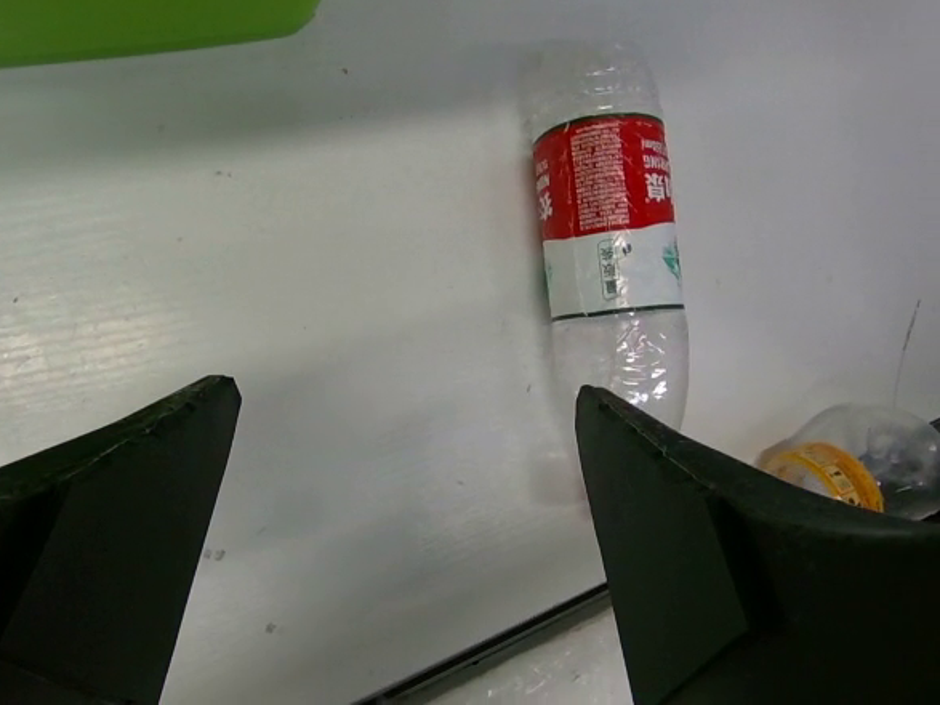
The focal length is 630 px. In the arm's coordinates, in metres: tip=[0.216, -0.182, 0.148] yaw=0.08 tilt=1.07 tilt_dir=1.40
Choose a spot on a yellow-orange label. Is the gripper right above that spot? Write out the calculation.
Yellow-orange label: pixel (846, 479)
Going straight down, the gripper lands at: (288, 401)
Offset right in the picture ≈ 0.286 m
Offset up in the picture ≈ -0.040 m
Picture right, in the arm's axes = (cos(yaw), sin(yaw)) = (cos(0.08), sin(0.08)) = (0.997, 0.080)
Picture up, in the arm's axes = (-sin(yaw), cos(yaw)) = (-0.080, 0.997)
Move = offset right × picture right + offset up × picture up = 0.286 × (0.997, 0.080) + (-0.040) × (-0.080, 0.997) = (0.288, -0.017) m
New position = tip + move = (0.216, -0.182) + (0.288, -0.017) = (0.504, -0.199) m
Length of the move = √(0.288² + (-0.017)²) = 0.289 m
Lined up (within 0.02 m)? 0.289 ≥ 0.02, so no
